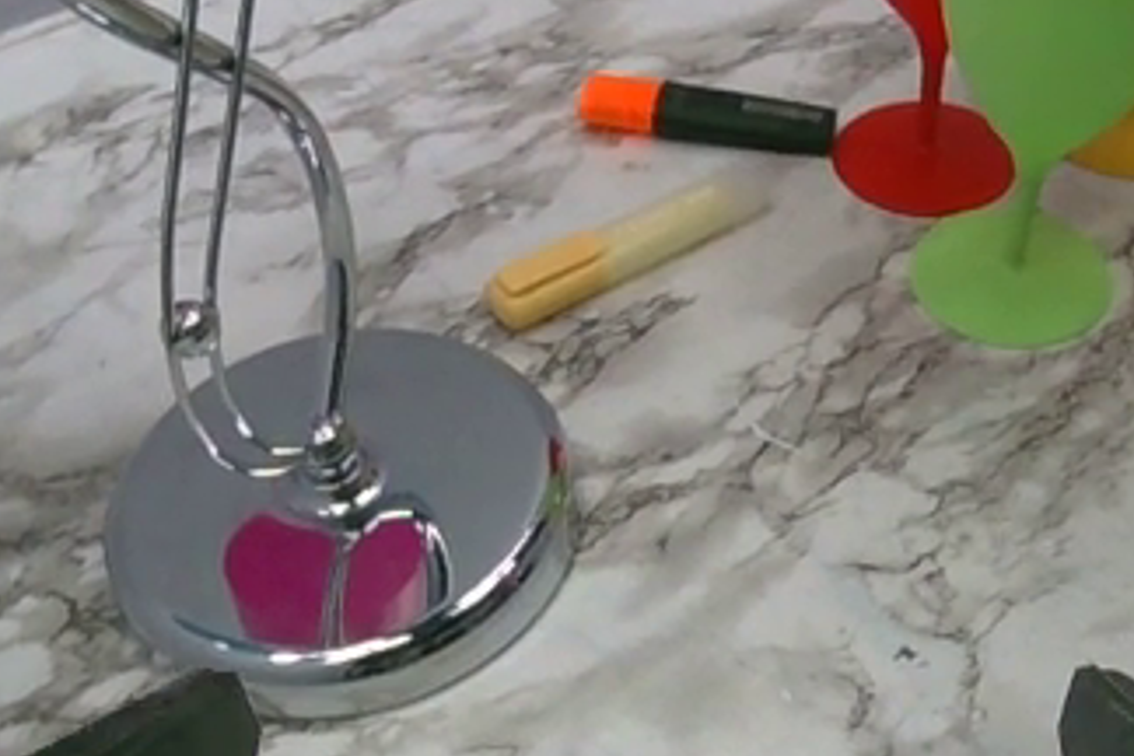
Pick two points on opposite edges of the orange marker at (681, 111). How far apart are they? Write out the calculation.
True size ~ 10.6 cm
Endpoints: (579, 98), (836, 131)
Size in pixels = sqrt((836 - 579)**2 + (131 - 98)**2) = 259 px
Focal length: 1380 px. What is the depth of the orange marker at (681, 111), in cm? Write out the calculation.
Distance from the camera = focal length * true size / size in pixels = 1380 * 10.6 / 259 = 56.5 cm
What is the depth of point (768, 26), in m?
0.622
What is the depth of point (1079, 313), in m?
0.496
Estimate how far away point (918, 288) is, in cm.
50.6
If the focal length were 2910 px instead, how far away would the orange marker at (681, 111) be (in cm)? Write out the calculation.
Distance from the camera = focal length * true size / size in pixels = 2910 * 10.6 / 259 = 119.1 cm
